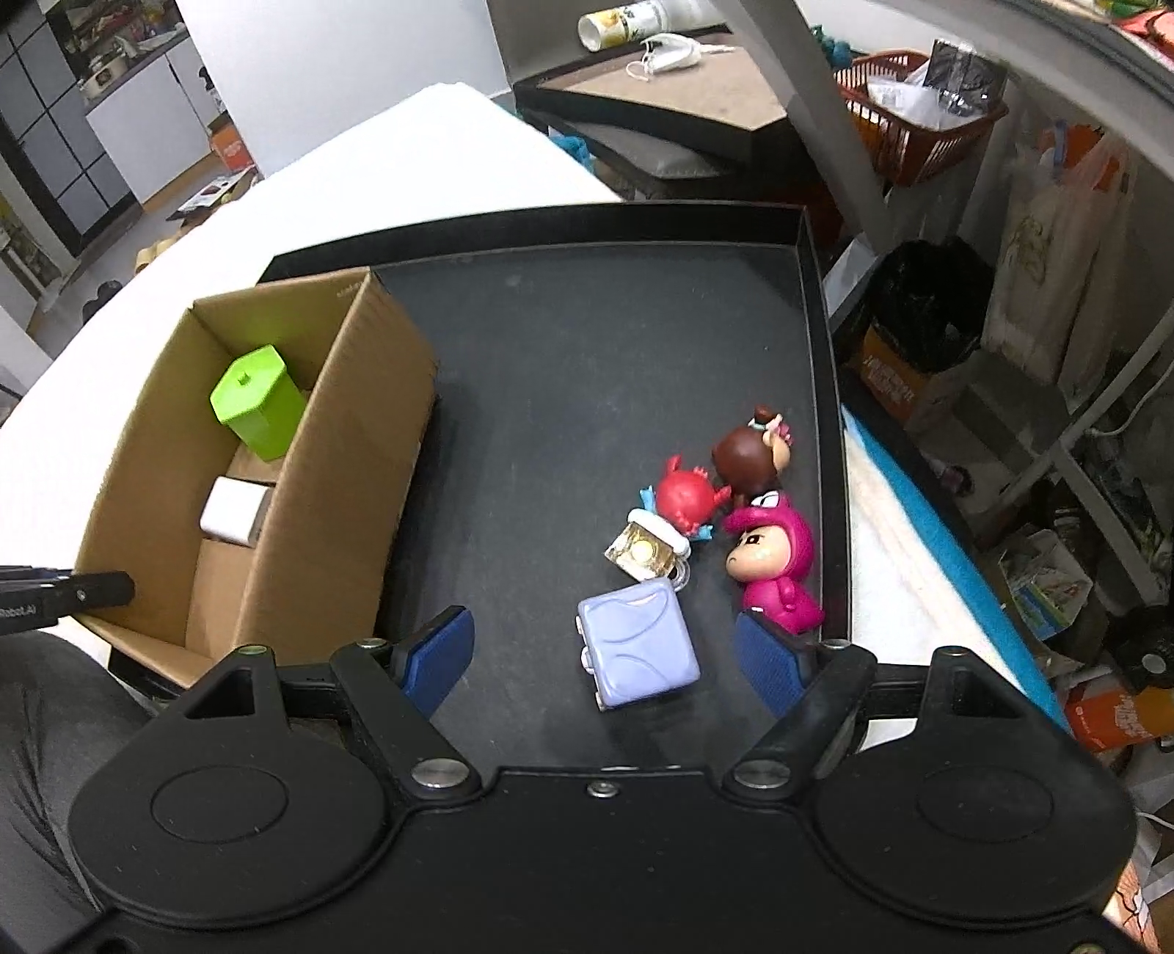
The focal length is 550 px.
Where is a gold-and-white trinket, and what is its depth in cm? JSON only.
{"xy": [646, 550], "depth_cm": 24.6}
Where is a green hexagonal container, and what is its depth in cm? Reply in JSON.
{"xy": [255, 403], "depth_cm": 26.5}
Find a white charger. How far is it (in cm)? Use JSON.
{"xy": [234, 507], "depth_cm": 27.7}
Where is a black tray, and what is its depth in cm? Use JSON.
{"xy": [588, 383], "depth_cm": 31.1}
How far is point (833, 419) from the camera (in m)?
0.252
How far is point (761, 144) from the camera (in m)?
0.398
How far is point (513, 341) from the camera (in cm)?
33.2
